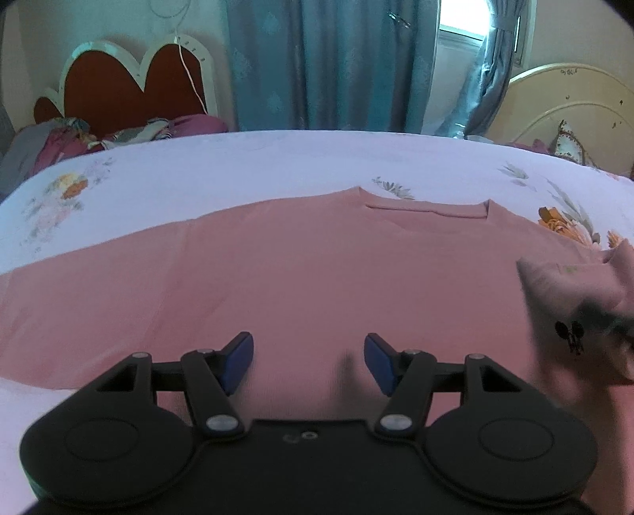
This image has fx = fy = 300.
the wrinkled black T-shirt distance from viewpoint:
Not found.
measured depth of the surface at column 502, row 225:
29.6 cm.
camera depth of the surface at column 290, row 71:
101.2 cm.
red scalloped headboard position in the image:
column 131, row 82
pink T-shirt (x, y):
column 300, row 269
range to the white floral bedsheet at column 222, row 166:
39.0 cm.
